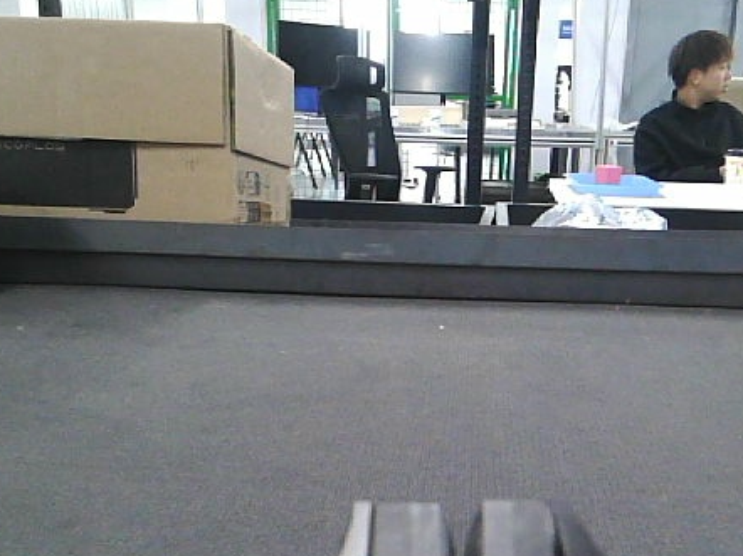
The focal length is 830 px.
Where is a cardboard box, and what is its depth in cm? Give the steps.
Pixel: (199, 104)
Edges: (103, 216), (109, 21)
Size in the image = √((109 − 103)² + (216 − 21)²) = 195 px
True size ≈ 20.8 cm
Distance = focal length × true size / size in the image = 830 × 20.8 / 195 = 88.5 cm
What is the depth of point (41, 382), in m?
0.65
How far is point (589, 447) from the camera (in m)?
0.56
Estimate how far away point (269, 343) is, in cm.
76.0
